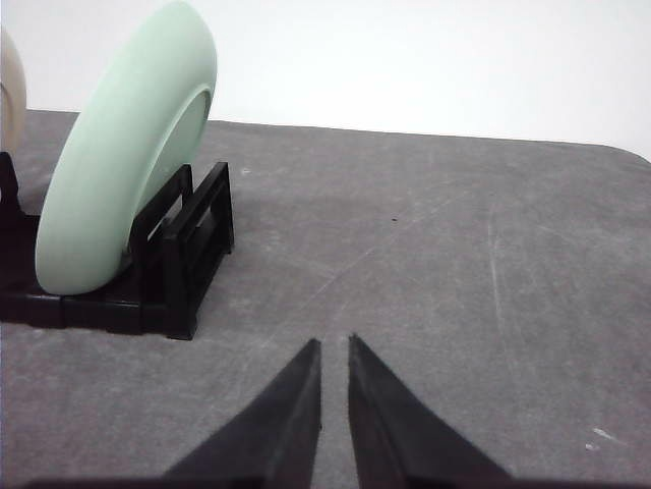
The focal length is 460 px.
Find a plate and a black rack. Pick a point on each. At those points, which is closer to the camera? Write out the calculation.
Plate: at (138, 127), depth ≈ 22.3 cm
Black rack: at (175, 257), depth ≈ 27.0 cm
Compare the depths: 22.3 < 27.0
Answer: plate
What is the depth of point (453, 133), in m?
0.703
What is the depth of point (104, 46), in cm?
65.8
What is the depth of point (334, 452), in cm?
23.6
